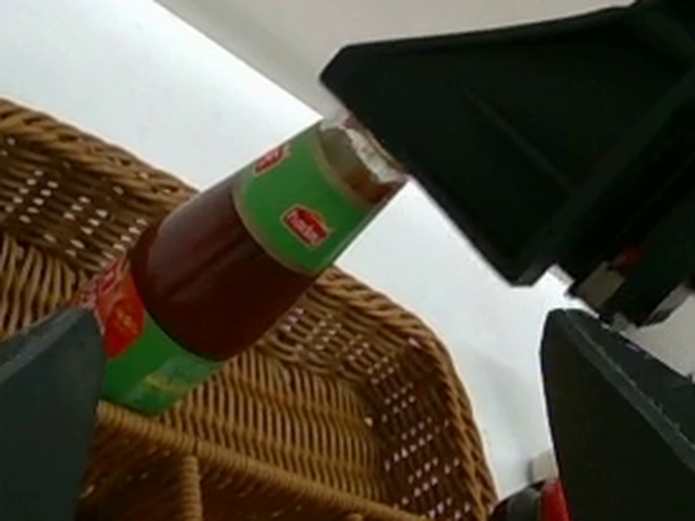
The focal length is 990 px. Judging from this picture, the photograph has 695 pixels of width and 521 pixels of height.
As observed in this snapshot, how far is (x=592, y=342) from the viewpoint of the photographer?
0.125m

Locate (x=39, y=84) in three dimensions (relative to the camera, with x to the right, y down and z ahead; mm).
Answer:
(-155, -88, 492)

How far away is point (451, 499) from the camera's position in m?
0.475

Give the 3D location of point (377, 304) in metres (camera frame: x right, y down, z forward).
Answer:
(0.015, 0.022, 0.499)

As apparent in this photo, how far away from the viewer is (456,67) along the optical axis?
9.07 inches

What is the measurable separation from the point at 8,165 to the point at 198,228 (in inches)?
4.33

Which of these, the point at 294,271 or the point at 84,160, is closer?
the point at 294,271

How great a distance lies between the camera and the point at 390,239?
0.702 metres

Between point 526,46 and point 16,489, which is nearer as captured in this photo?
point 16,489

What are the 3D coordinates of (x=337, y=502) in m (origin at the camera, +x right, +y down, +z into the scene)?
(-0.004, 0.092, 0.382)

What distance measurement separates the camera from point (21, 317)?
0.388 metres

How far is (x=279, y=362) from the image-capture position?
0.494 metres

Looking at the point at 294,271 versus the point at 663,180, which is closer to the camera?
the point at 663,180

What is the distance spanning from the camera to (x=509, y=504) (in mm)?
358

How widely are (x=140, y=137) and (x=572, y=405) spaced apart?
0.436 meters

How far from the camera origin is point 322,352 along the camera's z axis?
1.653 feet

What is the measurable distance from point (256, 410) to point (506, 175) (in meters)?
0.266

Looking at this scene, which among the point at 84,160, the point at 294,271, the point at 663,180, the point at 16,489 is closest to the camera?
the point at 16,489

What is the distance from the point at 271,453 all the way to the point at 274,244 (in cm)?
18.1

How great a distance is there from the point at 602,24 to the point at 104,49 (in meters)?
0.401

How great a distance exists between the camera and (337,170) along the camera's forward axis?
289mm

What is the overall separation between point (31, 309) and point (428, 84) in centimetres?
22.6

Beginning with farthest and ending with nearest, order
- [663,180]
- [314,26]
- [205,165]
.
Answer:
[314,26] > [205,165] > [663,180]
